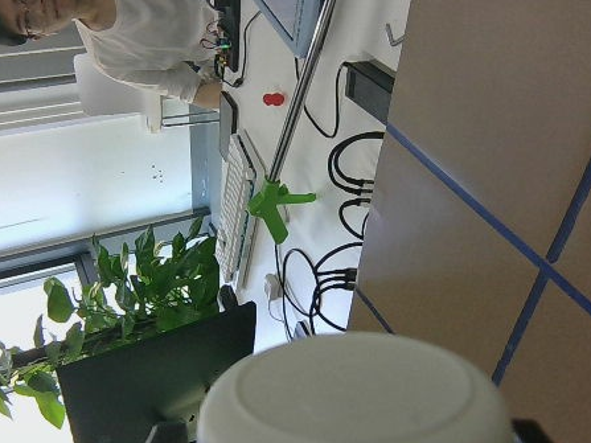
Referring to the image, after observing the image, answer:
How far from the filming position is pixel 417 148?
2.008ft

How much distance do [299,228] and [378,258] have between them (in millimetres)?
383

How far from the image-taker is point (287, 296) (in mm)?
1218

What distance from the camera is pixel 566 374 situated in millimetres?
500

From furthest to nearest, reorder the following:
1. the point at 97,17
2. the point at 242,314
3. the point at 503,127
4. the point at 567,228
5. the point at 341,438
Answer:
the point at 97,17 > the point at 242,314 > the point at 503,127 > the point at 567,228 > the point at 341,438

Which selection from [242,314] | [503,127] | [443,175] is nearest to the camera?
[503,127]

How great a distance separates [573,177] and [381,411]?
385mm

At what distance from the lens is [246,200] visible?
49.69 inches

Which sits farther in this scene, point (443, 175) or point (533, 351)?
point (443, 175)

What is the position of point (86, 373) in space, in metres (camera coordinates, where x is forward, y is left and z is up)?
(0.894, 0.304, -0.221)

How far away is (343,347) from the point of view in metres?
0.141

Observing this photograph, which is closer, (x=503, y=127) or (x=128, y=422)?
(x=503, y=127)

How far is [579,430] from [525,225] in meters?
0.173

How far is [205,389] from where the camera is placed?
107.3cm

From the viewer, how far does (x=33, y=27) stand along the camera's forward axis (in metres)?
1.347

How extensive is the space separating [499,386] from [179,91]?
1296 millimetres

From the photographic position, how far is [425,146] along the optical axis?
600 mm

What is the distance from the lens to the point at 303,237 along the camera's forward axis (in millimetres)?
1096

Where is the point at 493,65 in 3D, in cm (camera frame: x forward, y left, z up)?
(49.5, -16.0, 12.6)

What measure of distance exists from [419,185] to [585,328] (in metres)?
0.216

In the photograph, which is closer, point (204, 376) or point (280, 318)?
point (204, 376)

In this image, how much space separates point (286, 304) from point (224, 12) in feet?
1.906

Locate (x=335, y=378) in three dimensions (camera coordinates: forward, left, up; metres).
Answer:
(0.131, -0.008, -0.034)
